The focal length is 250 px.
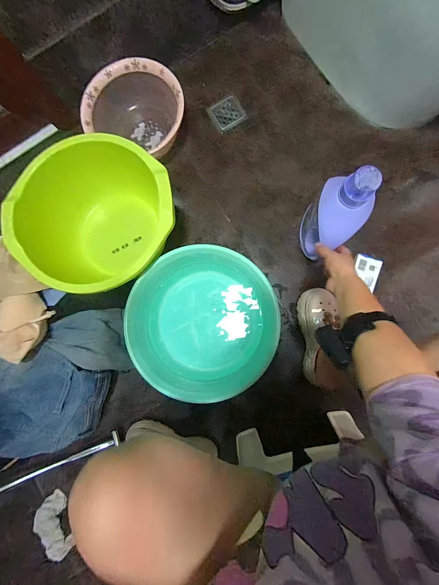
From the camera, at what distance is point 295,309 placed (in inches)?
28.94

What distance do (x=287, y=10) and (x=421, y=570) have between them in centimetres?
118.4

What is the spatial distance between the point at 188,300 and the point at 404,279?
0.615 m

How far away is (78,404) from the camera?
0.715m

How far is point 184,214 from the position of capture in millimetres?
796

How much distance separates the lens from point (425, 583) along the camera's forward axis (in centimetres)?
16.3

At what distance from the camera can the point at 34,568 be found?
72.4 centimetres

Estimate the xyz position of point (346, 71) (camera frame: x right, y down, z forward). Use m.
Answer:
(0.354, -0.618, 0.705)

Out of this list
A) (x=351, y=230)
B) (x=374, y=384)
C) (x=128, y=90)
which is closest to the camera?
(x=374, y=384)

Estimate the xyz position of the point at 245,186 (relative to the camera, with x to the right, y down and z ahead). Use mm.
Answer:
(81, -326, 777)

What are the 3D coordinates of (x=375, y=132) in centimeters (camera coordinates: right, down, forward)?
(45.9, -47.2, 74.3)

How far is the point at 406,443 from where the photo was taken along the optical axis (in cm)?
22.4

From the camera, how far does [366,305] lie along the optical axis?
16.55 inches

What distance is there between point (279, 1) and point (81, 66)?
62.2 centimetres

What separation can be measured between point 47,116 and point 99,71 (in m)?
0.229

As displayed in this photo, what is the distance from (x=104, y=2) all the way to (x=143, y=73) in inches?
6.16

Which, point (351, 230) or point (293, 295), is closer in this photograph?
point (351, 230)

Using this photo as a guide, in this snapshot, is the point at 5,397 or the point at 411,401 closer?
the point at 411,401

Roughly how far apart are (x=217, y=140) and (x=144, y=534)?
36.45 inches

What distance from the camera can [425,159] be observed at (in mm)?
726

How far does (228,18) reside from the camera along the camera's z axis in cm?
77.0

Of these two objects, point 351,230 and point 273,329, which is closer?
point 351,230

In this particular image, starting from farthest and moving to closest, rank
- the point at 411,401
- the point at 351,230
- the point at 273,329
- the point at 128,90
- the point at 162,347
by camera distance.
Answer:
the point at 128,90 > the point at 162,347 > the point at 273,329 > the point at 351,230 > the point at 411,401
